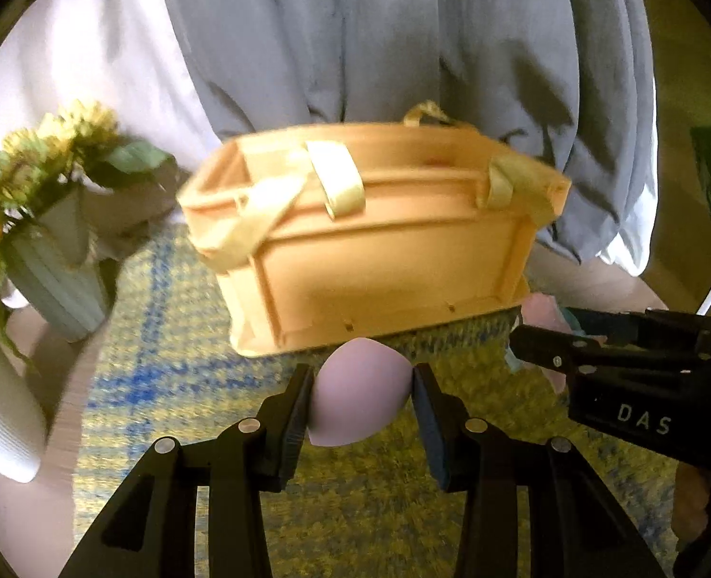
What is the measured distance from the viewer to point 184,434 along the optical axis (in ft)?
0.562

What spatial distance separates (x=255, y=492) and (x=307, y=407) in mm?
46

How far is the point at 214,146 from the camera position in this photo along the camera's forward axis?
1.186 ft

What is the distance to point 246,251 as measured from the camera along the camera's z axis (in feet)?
0.521

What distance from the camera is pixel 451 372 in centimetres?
21.6

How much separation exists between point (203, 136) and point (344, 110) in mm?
206

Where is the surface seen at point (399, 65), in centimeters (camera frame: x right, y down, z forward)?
(5.0, -26.4, 27.0)

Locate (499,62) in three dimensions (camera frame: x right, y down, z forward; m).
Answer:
(0.186, -0.301, 0.266)

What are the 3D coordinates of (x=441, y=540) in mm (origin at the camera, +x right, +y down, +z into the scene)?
(50, 149, 121)

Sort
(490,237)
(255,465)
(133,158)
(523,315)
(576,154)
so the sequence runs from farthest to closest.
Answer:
1. (576,154)
2. (133,158)
3. (490,237)
4. (523,315)
5. (255,465)

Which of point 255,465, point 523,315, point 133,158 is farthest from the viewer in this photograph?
point 133,158

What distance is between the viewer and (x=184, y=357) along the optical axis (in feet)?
0.739

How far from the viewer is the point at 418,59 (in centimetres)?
26.7

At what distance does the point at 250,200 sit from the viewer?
0.453ft

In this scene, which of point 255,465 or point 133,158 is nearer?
point 255,465

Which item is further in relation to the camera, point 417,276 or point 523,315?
point 417,276

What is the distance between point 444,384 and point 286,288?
5.42 inches

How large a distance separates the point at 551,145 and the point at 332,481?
49.3 cm

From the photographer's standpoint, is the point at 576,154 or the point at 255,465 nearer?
the point at 255,465

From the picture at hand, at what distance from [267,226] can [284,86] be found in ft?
0.813

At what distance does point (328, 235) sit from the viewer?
182 millimetres

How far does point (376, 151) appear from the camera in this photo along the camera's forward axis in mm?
307

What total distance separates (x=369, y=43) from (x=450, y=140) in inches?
6.11
